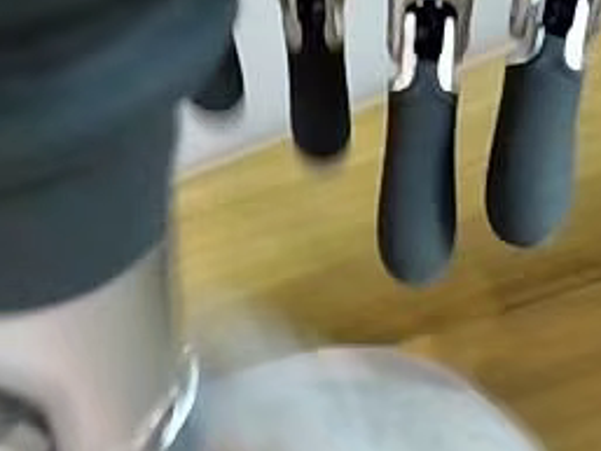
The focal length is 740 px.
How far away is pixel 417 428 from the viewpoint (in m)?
0.10

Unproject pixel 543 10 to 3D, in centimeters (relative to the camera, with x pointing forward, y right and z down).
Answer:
(12.1, 4.0, -3.6)

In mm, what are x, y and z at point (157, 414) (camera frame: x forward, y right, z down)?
(95, -18, 25)

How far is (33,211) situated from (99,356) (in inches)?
0.98

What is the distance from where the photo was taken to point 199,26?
6.2cm

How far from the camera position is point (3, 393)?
0.239ft

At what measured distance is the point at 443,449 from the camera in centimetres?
9.9

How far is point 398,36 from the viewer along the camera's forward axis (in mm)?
145

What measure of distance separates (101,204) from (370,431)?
0.181 ft

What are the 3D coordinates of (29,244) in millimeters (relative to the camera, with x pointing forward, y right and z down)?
(62, -23, 2)

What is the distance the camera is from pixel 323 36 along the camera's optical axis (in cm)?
13.3

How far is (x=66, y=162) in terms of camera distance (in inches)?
2.18

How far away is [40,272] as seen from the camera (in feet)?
0.22

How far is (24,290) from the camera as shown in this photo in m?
0.07

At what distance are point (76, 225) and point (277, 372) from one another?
54 mm
